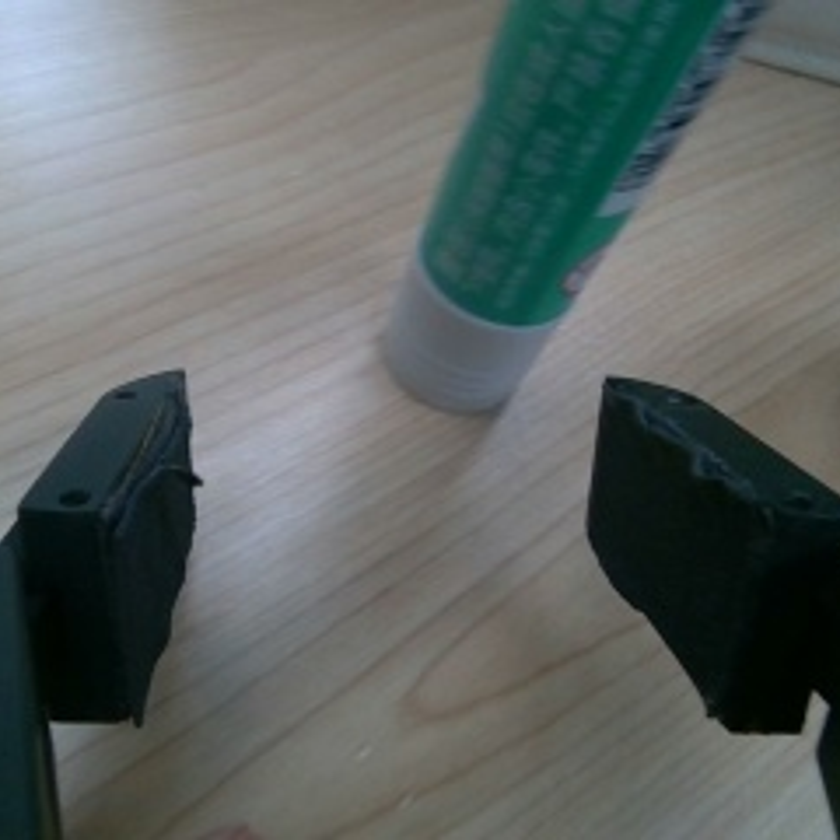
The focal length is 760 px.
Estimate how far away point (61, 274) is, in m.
0.13
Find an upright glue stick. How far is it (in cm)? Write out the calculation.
Location: (547, 166)
Endpoints: (471, 120), (626, 222)
Apparent size = √((626 - 471)² + (222 - 120)²) = 186 px
True size ≈ 2.3 cm
Depth = focal length × true size / apparent size = 760 × 2.3 / 186 = 9.4 cm
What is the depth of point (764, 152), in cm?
17.8
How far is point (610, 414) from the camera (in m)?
0.09
